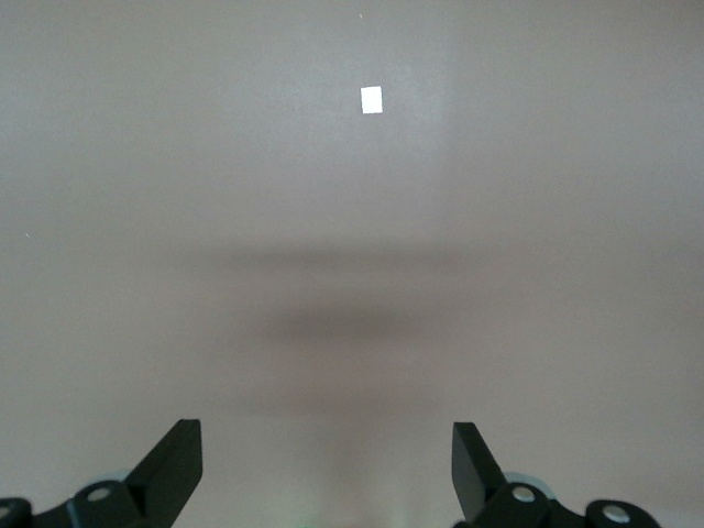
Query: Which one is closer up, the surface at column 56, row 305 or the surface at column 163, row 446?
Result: surface at column 163, row 446
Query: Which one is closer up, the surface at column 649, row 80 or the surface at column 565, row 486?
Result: surface at column 649, row 80
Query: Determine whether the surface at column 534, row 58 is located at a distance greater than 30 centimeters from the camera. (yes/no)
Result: yes
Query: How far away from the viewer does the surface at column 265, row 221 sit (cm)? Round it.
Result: 55
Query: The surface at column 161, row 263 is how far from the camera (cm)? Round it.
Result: 56
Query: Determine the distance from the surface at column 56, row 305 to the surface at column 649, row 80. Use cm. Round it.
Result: 81
